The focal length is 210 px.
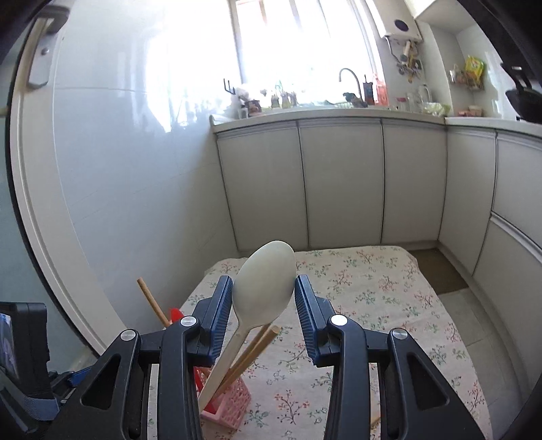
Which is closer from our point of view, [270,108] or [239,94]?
[239,94]

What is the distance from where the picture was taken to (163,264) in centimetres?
57.7

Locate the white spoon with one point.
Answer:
(264, 278)

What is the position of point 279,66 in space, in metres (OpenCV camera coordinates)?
(0.120, -1.271, 1.260)

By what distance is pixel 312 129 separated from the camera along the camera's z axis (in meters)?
0.84

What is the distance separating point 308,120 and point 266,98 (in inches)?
28.07

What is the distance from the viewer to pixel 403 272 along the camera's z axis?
441 millimetres

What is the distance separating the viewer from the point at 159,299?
0.54 meters

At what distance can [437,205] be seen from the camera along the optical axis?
83.9 centimetres

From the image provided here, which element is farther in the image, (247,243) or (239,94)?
(239,94)

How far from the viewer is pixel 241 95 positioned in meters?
1.27

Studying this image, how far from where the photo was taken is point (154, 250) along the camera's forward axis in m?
0.54

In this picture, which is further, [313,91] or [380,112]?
[313,91]

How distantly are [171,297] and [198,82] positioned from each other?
90.6 cm

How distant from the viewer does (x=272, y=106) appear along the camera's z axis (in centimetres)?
133.1

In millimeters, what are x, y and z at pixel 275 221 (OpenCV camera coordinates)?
(54, -37, 1067)

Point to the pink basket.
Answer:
[234,406]

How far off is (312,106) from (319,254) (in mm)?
1196

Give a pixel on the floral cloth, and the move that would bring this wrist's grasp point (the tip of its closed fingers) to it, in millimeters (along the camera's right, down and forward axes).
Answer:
(373, 305), offset (232, 128, 253)

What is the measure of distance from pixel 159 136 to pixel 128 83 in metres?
0.21
